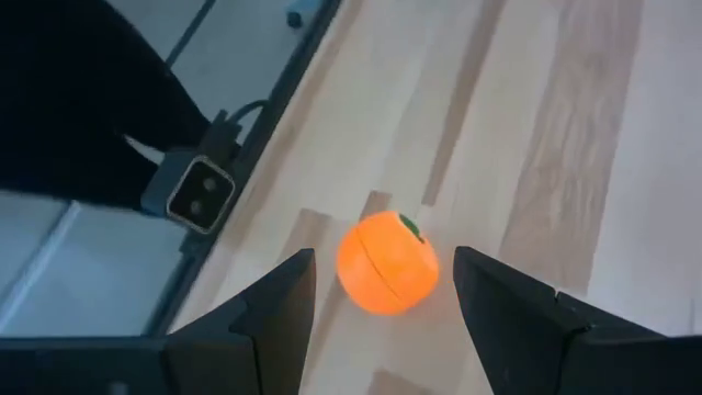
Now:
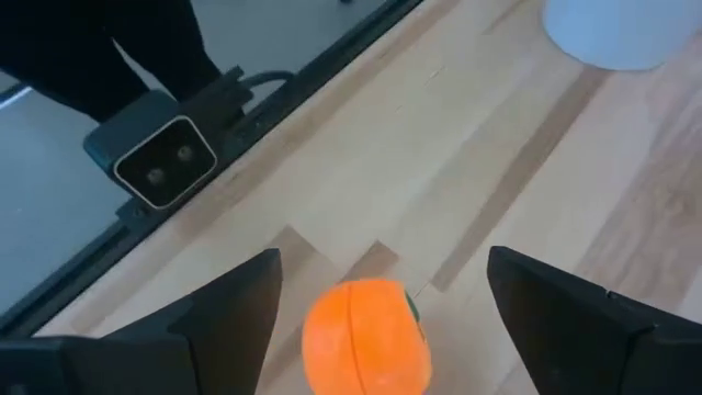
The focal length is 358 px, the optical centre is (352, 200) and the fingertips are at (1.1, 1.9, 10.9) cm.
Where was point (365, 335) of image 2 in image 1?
[378, 253]
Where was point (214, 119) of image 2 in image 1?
[221, 153]
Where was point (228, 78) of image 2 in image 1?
[218, 122]
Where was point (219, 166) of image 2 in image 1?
[238, 186]
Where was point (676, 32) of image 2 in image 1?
out of view
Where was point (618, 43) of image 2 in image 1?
out of view
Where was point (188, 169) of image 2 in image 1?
[215, 196]
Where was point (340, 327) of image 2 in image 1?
[360, 255]
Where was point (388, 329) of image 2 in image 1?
[394, 244]
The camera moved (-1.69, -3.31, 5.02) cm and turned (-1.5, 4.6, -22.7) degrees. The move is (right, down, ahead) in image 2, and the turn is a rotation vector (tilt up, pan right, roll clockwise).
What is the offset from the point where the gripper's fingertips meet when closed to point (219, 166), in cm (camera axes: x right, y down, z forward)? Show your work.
Match in image 1: (238, 186)
Lens distortion: small
Without the rotation = (238, 186) rotated by (1.5, -4.6, 22.7) degrees = (223, 126)
Shift in y = 126 - 166 = -40 px
Pixels from centre = 126 - 200 = -74 px
Depth = (focal length * move down - pixels from centre * move ahead) / shift = (358 * (-3.31) - (-74) * 5.02) / (-40) = (-1184.98 - (-371.48)) / (-40) = -813.5 / (-40) = 20.3 cm
Right of the camera = (x - centre x) * depth / focal length = (219 - 352) * 20.3 / 358 = -7.5 cm
Down from the camera = (y - centre y) * depth / focal length = (166 - 200) * 20.3 / 358 = -1.9 cm
From the fingertips = (right, down, depth) - fingertips = (-7.5, -1.9, 20.3) - (1.1, 1.9, 10.9) = (-8.6, -3.8, 9.4) cm
Would the fingertips close on that exact spot? no
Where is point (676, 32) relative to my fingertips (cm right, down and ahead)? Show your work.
Match in image 1: out of view, so can't triangulate
Depth by eye ≈ 21.5 cm
Right of the camera ≈ 19.6 cm
Down from the camera ≈ -10.2 cm
From the fingertips = (right, down, depth) - fingertips = (19.6, -10.2, 21.5) - (1.1, 1.9, 10.9) = (18.5, -12.1, 10.6) cm
Would the fingertips close on that exact spot? no
